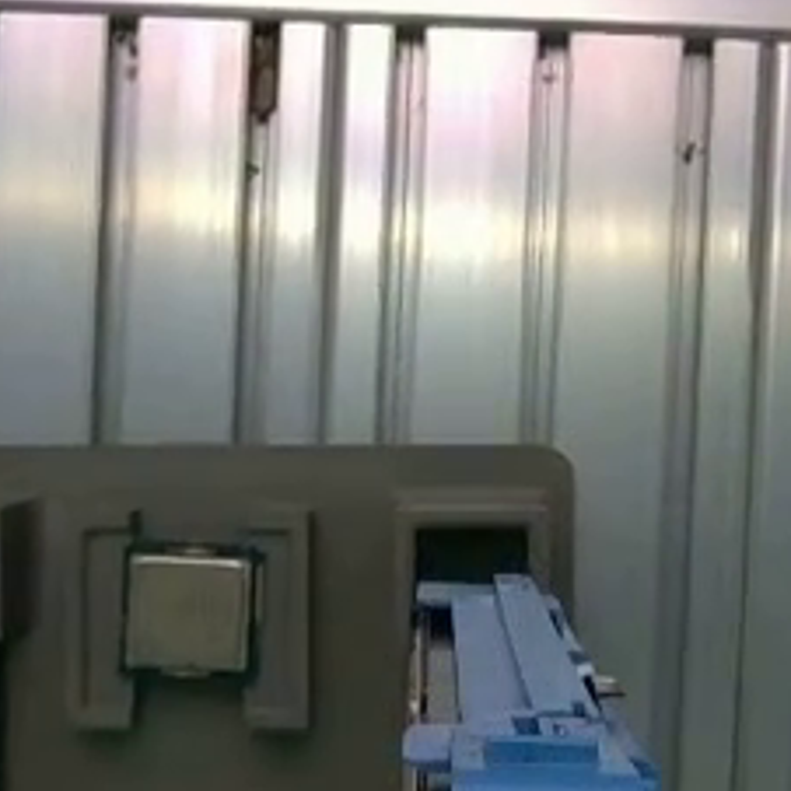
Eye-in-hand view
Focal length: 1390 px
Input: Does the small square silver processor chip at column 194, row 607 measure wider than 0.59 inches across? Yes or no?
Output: yes
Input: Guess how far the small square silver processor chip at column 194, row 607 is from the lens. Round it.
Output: 37 centimeters
